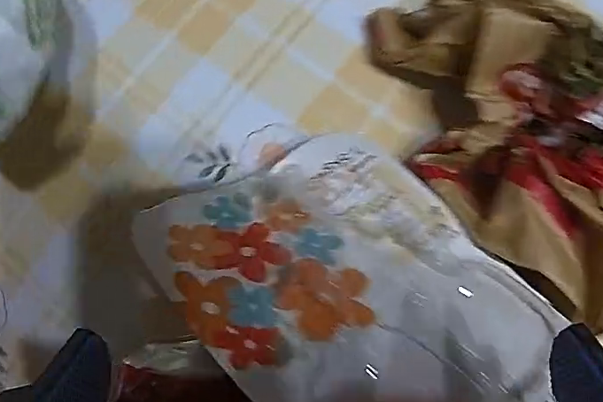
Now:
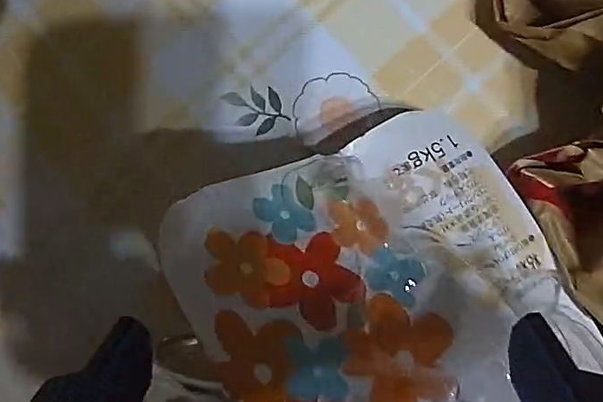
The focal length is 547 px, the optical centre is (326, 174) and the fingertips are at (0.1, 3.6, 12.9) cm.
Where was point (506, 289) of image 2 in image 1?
[417, 249]
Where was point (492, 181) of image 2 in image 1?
[394, 172]
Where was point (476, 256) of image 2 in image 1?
[388, 228]
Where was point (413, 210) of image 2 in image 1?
[331, 203]
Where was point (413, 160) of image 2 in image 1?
[328, 169]
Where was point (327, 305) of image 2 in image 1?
[260, 266]
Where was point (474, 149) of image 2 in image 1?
[376, 153]
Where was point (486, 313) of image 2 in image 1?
[398, 265]
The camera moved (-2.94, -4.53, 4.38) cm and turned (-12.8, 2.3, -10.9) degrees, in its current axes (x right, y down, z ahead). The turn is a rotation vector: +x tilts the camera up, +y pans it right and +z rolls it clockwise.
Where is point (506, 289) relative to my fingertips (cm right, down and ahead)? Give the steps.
Same point in image 1: (417, 249)
Lens distortion: small
Corrected for the turn = (417, 249) rotated by (12.8, -2.3, 10.9) degrees = (390, 140)
Shift in y = 140 - 289 = -149 px
Pixels from centre = 140 - 174 = -34 px
Depth = (focal length * move down - pixels from centre * move ahead) / shift = (547 * (-4.53) - (-34) * 4.38) / (-149) = (-2477.91 - (-148.92)) / (-149) = -2328.99 / (-149) = 15.6 cm
Right of the camera ≈ 5.4 cm
Down from the camera ≈ 3.5 cm
Offset = (right, down, depth) - fingertips = (5.4, 3.5, 15.6) - (0.1, 3.6, 12.9) = (5.3, -0.1, 2.7) cm
Would the fingertips close on that exact spot? no
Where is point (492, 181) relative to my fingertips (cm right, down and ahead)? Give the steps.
Same point in image 1: (394, 172)
Lens distortion: small
Corrected for the turn = (394, 172) rotated by (12.8, -2.3, 10.9) degrees = (384, 60)
Shift in y = 60 - 181 = -121 px
Pixels from centre = 60 - 174 = -114 px
Depth = (focal length * move down - pixels from centre * move ahead) / shift = (547 * (-4.53) - (-114) * 4.38) / (-121) = (-2477.91 - (-499.32)) / (-121) = -1978.59 / (-121) = 16.4 cm
Right of the camera = (x - centre x) * depth / focal length = (492 - 326) * 16.4 / 547 = 5.0 cm
Down from the camera = (y - centre y) * depth / focal length = (181 - 174) * 16.4 / 547 = 0.2 cm
Offset = (right, down, depth) - fingertips = (5.0, 0.2, 16.4) - (0.1, 3.6, 12.9) = (4.9, -3.4, 3.5) cm
Would the fingertips close on that exact spot? no
